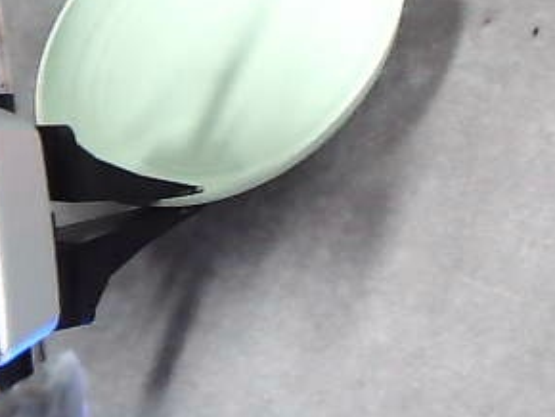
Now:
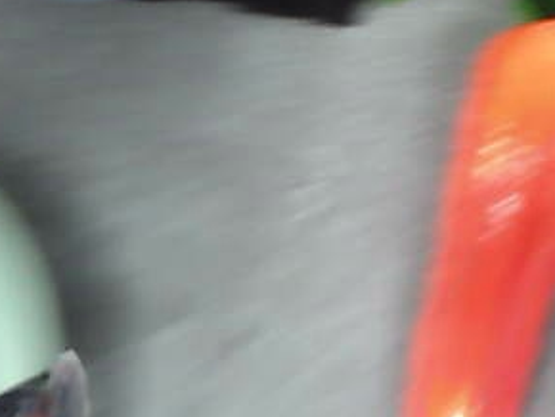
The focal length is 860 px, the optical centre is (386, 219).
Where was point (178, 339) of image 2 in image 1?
[493, 32]
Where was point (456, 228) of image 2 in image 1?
out of view
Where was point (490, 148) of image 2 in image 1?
out of view
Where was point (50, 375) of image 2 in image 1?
on the gripper
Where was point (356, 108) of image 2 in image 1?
out of view
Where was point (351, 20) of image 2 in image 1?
out of view
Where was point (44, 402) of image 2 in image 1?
on the gripper
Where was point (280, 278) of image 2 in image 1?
out of view
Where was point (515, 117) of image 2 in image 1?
out of view
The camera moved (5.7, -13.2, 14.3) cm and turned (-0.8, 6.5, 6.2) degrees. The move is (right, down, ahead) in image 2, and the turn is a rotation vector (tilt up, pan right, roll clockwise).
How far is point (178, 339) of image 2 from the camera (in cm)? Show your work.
Same point in image 1: (493, 32)
Lens distortion: small
With the camera's turn undone = (493, 32) rotated by (0.8, -6.5, -6.2) degrees = (374, 15)
Shift in y = 15 - 339 = -324 px
Pixels from centre = 15 - 219 = -204 px
Depth = (focal length * move down - pixels from centre * move ahead) / shift = (860 * (-13.2) - (-204) * 14.3) / (-324) = (-11352 - (-2917.2)) / (-324) = -8434.8 / (-324) = 26.0 cm
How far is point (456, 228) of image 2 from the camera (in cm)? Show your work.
Same point in image 1: out of view, so can't triangulate
Depth ~ 22.1 cm
